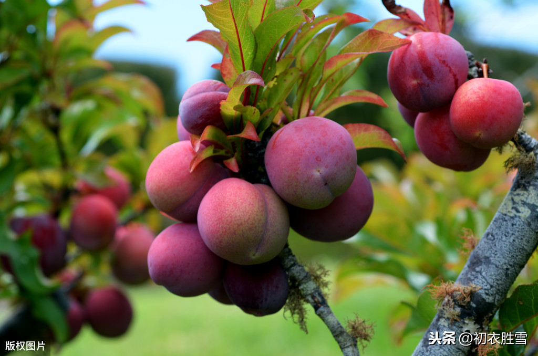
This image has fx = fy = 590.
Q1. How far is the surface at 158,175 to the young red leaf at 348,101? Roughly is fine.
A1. about 13 cm

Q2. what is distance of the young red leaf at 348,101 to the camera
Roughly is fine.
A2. about 38 cm

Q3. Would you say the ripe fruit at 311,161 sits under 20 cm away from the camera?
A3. no

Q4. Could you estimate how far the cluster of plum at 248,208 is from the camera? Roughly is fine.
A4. about 32 cm

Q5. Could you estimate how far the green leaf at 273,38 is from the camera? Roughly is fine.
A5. about 34 cm

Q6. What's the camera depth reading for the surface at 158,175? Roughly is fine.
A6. about 35 cm

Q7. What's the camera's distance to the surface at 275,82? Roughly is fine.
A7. about 35 cm

